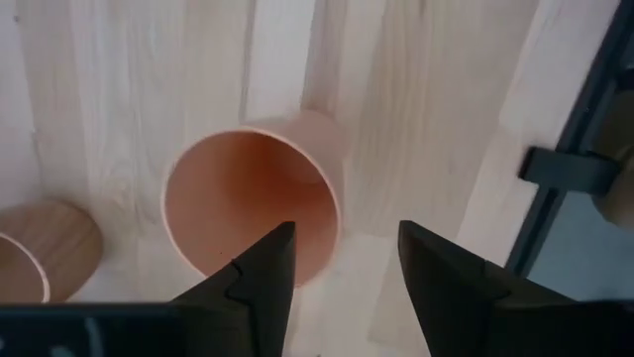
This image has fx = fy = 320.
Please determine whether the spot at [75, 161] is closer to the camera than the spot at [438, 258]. no
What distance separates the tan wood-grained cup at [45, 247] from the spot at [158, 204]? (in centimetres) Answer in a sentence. The Euclidean distance from the tan wood-grained cup at [45, 247] to the spot at [158, 204] measures 8.7 centimeters.
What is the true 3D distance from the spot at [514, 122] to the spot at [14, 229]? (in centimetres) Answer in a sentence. The estimated distance from the spot at [14, 229] to the spot at [514, 122] is 38.5 centimeters.
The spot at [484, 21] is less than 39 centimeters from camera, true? yes
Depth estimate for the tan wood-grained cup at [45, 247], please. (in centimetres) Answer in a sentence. From where the picture was taken, the tan wood-grained cup at [45, 247] is about 25.2 centimeters away.
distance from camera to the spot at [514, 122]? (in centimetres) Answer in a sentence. Relative to the camera, the spot at [514, 122] sits at a depth of 22.5 centimeters.
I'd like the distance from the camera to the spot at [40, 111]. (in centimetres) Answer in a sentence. Along the camera's viewing axis, the spot at [40, 111] is 27.5 centimeters out.
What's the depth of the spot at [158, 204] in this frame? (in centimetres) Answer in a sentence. The spot at [158, 204] lies at roughly 28.8 centimeters from the camera.
